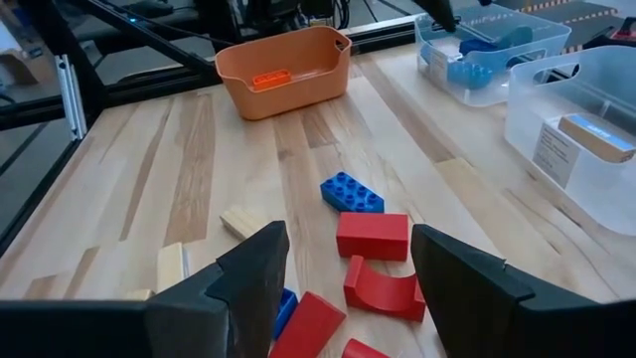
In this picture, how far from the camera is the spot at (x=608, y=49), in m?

Estimated at 0.358 metres.

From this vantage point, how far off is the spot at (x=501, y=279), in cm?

That's 6.8 centimetres.

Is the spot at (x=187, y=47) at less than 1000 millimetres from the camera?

Yes.

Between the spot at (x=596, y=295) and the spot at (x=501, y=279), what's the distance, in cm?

roughly 24.6 centimetres

